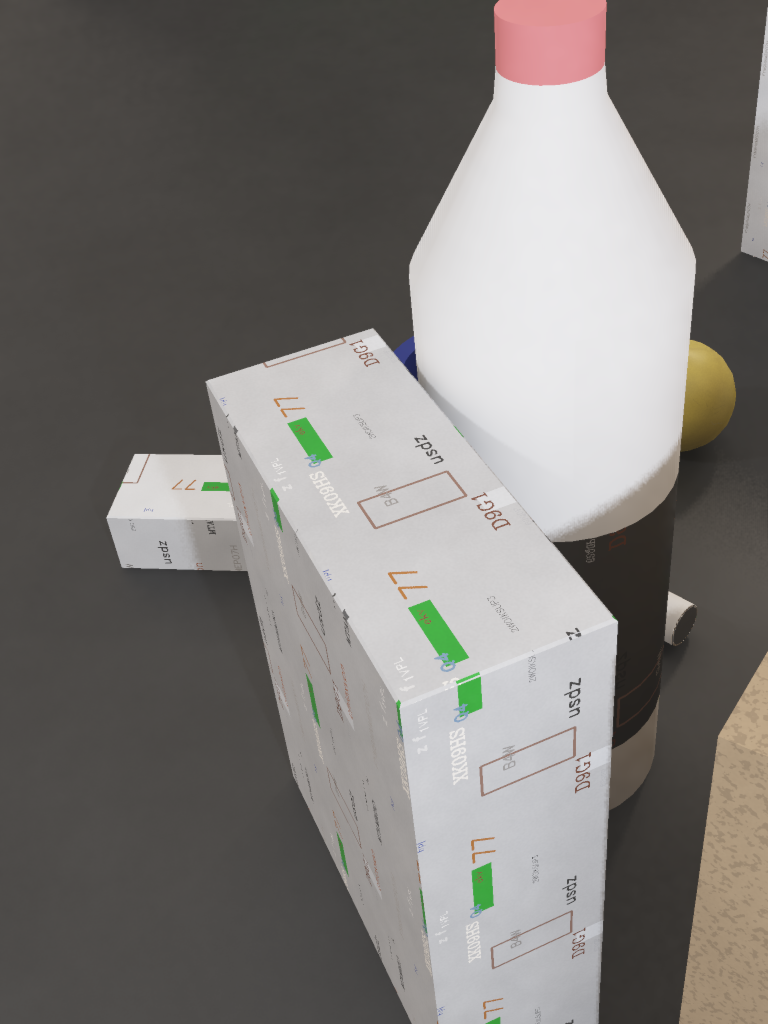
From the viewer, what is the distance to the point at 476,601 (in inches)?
12.41

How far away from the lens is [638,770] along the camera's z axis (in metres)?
0.508

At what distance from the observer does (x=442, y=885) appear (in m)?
0.345

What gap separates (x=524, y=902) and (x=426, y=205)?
2.102 feet

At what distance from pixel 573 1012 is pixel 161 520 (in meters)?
0.308

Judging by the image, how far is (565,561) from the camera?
323mm

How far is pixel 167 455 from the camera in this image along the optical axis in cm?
65.6

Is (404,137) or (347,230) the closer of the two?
(347,230)

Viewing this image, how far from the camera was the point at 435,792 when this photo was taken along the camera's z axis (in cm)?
31.8

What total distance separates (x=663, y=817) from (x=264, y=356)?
1.316 ft

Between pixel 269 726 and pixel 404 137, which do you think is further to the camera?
pixel 404 137

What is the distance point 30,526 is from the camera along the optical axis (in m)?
0.678

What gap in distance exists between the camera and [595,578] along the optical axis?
0.418m

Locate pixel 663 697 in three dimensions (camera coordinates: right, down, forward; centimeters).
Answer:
(12.3, 8.2, 55.1)

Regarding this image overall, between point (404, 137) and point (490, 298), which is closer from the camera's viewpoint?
point (490, 298)

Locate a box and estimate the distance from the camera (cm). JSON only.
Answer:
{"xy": [428, 683], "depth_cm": 29.6}

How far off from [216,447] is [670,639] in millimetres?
288

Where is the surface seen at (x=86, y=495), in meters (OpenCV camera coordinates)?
(-0.165, -0.009, 0.694)
